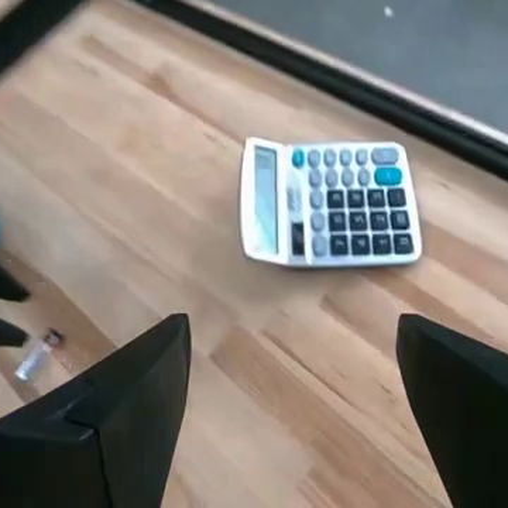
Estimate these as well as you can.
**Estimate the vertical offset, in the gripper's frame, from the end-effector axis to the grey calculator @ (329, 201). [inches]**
The gripper should go 1.5 in down.

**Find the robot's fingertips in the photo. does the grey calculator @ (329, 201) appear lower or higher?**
The grey calculator @ (329, 201) is higher in the photo.

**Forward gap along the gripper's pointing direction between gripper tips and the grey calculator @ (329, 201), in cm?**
Around 28.3 cm to go.

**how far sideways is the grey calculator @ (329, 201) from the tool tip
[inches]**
Looks like 1.9 in right.

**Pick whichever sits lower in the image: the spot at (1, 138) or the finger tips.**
In the image, the finger tips appear lower than the spot at (1, 138).

